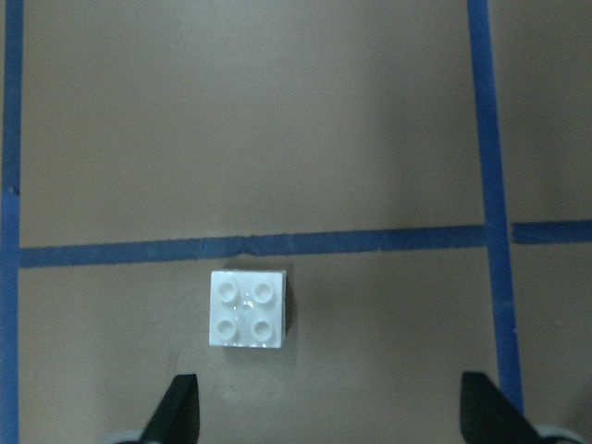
What's the range from the camera to pixel (209, 194) in mm?
Answer:
218
How far off is pixel (575, 38) from pixel (209, 194) in mm?
Answer:
198
I'd like the distance from the camera to pixel (19, 154). Answer in mm.
Answer:
225
Estimate, in the real 3D scene, the distance from pixel (64, 430) to pixel (336, 20). Answer in mm.
Answer:
249
What's the camera depth reading for pixel (575, 38) in mm?
Answer:
211
Determine the distance from pixel (19, 154) to pixel (67, 70). Answer in mm.
Answer:
51
